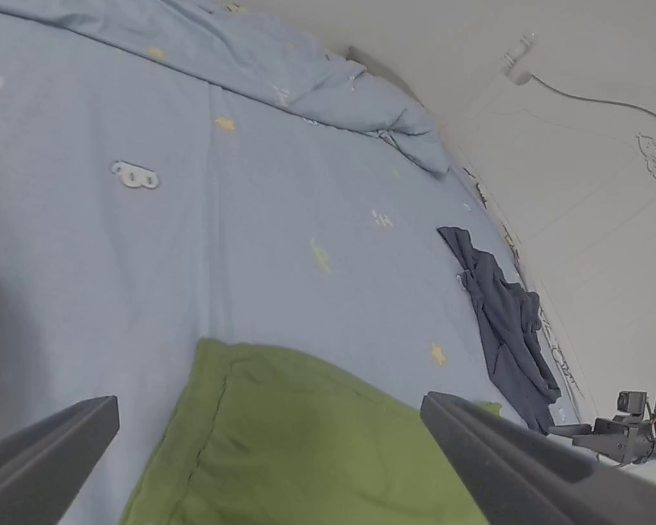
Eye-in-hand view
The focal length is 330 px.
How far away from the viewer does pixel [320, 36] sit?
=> 138.4 centimeters
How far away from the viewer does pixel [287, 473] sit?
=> 22.3 centimeters
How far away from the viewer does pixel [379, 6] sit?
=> 131.7 centimeters
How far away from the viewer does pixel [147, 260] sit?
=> 25.8 centimeters
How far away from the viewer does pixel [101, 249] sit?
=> 23.3 centimeters
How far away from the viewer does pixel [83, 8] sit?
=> 33.3 centimeters
